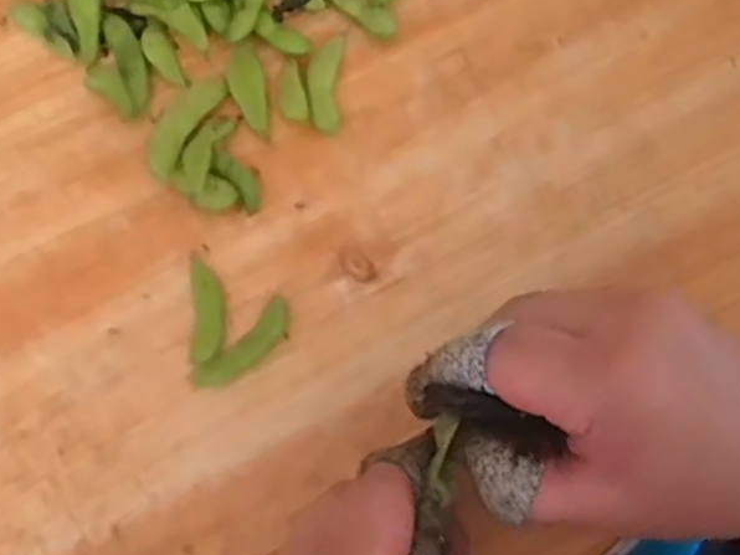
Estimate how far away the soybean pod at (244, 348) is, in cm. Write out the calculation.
Opposite edges: (197, 386), (289, 305)
Physical size ~ 5.0 cm
Apparent size = sqrt((289 - 197)**2 + (386 - 305)**2) = 123 px
Focal length ~ 830 px
Depth = focal length * physical size / apparent size = 830 * 5.0 / 123 = 33.7 cm
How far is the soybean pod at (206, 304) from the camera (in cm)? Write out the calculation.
Opposite edges: (198, 257), (198, 366)
Physical size ~ 4.5 cm
Apparent size = 366 - 257 = 109 px
Depth = focal length * physical size / apparent size = 830 * 4.5 / 109 = 34.3 cm
